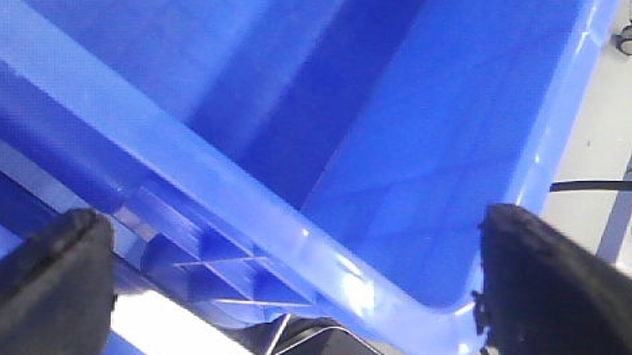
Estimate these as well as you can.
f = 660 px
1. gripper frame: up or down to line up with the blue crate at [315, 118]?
In the tool frame, pointing straight at the blue crate at [315, 118] requires the gripper to move down.
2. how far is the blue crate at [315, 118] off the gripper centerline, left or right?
0.7 inches right to line up with the blue crate at [315, 118].
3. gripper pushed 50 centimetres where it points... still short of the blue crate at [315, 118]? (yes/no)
No.
